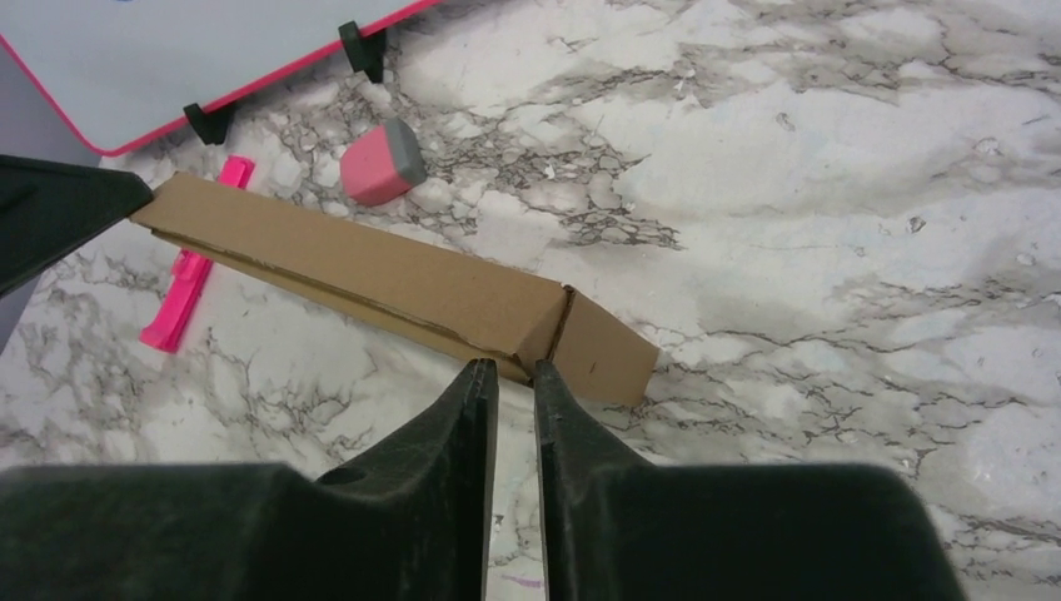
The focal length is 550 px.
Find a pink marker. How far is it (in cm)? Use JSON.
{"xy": [164, 332], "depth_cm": 39.6}
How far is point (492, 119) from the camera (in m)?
0.345
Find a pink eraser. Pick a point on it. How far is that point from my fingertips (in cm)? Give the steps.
Where the fingertips would meet: pixel (514, 373), depth ≈ 14.9 cm
Pink eraser: pixel (380, 163), depth ≈ 34.2 cm
Forward = object depth - fingertip depth = 34.2 - 14.9 = 19.3 cm
Right of the fingertips ≈ -9.1 cm
Down from the fingertips ≈ -10.7 cm
Distance = √(forward² + right² + down²) = √(19.3² + (-9.1)² + (-10.7)²) = 23.9 cm
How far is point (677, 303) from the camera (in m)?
0.273
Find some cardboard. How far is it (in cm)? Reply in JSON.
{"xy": [462, 303], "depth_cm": 16.7}
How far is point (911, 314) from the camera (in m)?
0.233
